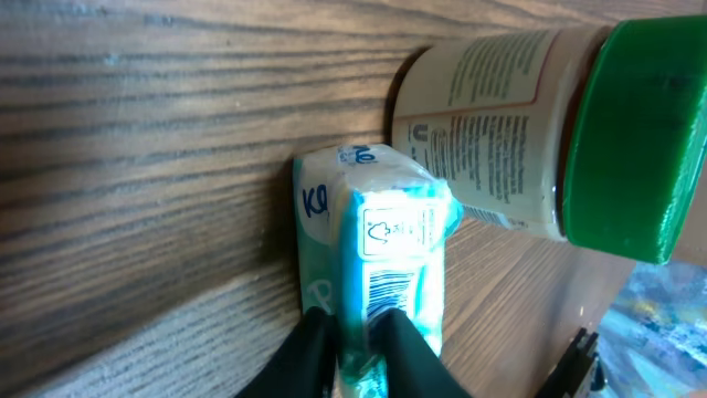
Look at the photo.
how to center the jaws on the green lid near (636, 147)? left or right, up or down, how much
Reply in plain English. The end effector points straight at the green lid near (636, 147) after shifting 64 mm right and 48 mm up.
how to center the jaws on the small Kleenex tissue pack near (377, 210)? left or right, up or down, how much
Reply in plain English. The end effector points straight at the small Kleenex tissue pack near (377, 210) after shifting 6 mm right and 35 mm up.
What is the depth value of the small Kleenex tissue pack near (377, 210)? Reply in plain English. The small Kleenex tissue pack near (377, 210) has a depth from the camera of 79 mm.
how far forward must the claw go to be level with the green lid near (636, 147)
Reply in plain English. Projected onto the approach axis, the distance from the fingertips to the green lid near (636, 147) comes to 6 mm.
